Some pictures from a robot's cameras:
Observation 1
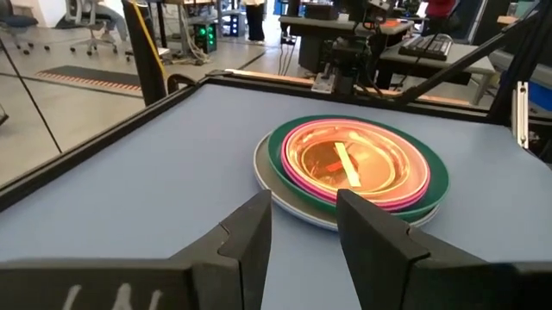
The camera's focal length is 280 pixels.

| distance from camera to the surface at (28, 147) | 1.988 meters. |
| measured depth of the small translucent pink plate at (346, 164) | 0.378 meters. |
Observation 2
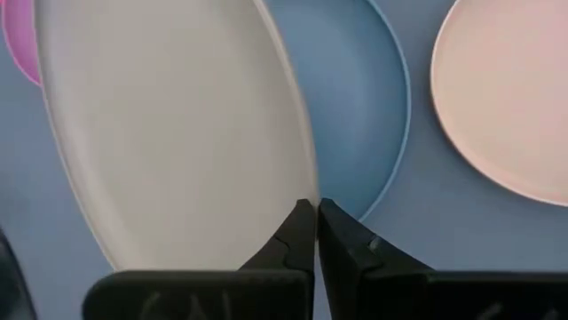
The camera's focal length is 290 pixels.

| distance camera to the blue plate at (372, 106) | 0.227 meters. |
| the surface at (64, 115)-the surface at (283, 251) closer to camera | The surface at (283, 251). |
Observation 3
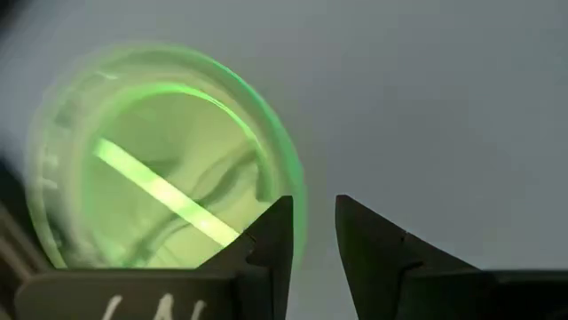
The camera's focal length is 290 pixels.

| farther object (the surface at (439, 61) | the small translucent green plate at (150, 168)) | The small translucent green plate at (150, 168). |
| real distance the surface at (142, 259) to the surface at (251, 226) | 0.104 meters. |
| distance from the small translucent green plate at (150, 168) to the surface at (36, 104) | 0.067 meters. |
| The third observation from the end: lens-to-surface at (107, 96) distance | 2.857 meters. |
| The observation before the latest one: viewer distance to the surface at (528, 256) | 0.199 meters. |
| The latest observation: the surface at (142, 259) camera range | 0.150 meters. |
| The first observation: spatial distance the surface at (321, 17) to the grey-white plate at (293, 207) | 0.948 meters. |
